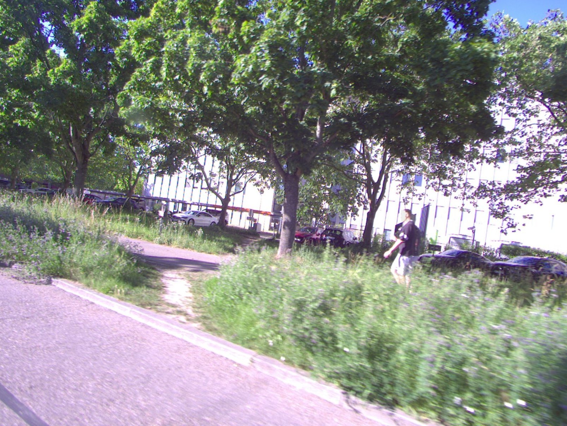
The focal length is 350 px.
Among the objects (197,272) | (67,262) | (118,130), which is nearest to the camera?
(67,262)

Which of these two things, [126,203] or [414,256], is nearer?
[414,256]

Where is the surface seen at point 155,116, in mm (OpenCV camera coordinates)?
(-3553, -2572, 9837)

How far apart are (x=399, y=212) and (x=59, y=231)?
52488 millimetres

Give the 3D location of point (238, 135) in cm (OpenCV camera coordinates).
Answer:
(-148, -247, 1174)

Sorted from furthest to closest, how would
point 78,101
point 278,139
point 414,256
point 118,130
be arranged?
point 118,130
point 78,101
point 278,139
point 414,256

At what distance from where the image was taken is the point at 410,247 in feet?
23.3

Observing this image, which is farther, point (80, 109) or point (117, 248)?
point (80, 109)

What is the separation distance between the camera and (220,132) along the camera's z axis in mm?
13382

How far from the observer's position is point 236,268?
19.4ft

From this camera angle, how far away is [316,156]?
12120 mm

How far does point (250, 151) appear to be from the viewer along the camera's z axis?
12517 mm

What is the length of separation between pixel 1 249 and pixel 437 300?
7.24 m

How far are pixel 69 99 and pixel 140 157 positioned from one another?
22013 millimetres

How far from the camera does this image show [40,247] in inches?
239

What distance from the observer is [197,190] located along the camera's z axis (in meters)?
66.9

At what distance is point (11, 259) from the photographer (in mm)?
6410

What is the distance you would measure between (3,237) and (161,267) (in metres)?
2.87

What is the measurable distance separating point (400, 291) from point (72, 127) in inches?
673

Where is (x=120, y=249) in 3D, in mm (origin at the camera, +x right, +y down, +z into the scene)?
(-3384, 728, 7307)

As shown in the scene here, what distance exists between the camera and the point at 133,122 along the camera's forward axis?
32.0 feet

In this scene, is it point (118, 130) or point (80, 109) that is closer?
point (80, 109)

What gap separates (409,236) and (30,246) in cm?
683
